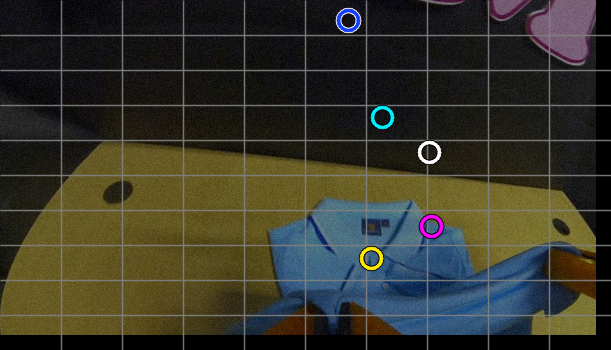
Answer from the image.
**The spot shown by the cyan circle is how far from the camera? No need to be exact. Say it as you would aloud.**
Three hundred fifty millimetres.

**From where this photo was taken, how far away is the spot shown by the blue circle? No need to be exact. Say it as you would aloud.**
Two hundred forty-one millimetres.

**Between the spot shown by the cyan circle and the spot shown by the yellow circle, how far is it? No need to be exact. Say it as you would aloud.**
Two hundred nine millimetres.

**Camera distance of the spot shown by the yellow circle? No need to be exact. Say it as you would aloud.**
Three hundred eleven millimetres.

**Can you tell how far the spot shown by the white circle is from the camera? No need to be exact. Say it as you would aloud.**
Three hundred ninety-nine millimetres.

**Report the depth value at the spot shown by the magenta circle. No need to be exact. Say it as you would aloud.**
Three hundred fifty-nine millimetres.

